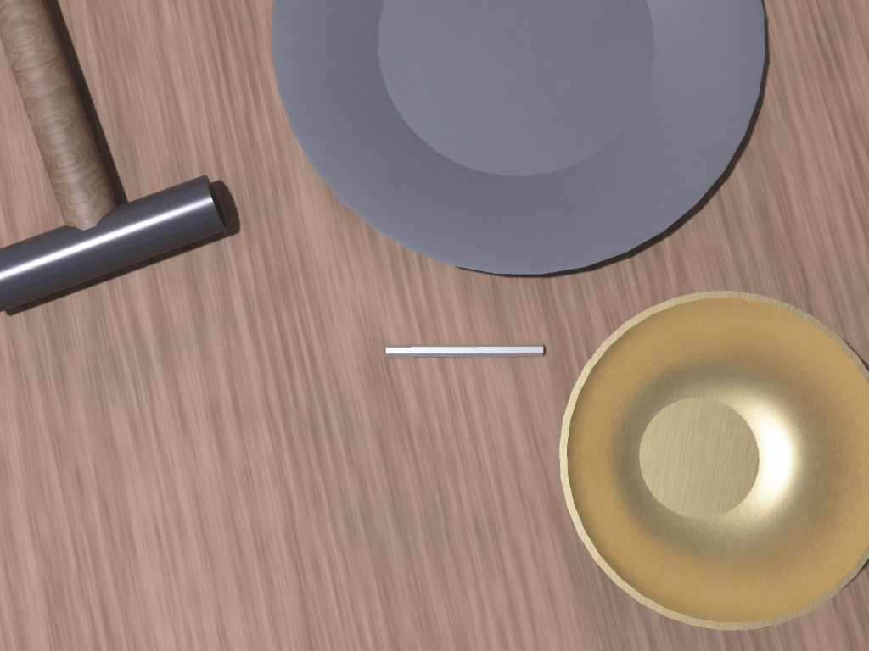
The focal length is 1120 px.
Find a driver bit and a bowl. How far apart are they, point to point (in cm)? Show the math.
Driver bit: at (464, 350), depth ≈ 50.8 cm
Bowl: at (721, 460), depth ≈ 50.4 cm
Offset across the image ≈ 12.6 cm
Depth offset = 50.8 − 50.4 = 0.4 cm
Distance = √(offset across the image² + depth offset²) = √(12.6² + 0.4²) = 12.6 cm
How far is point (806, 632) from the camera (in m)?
0.499
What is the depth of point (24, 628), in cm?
49.6
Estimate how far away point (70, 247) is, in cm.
49.0
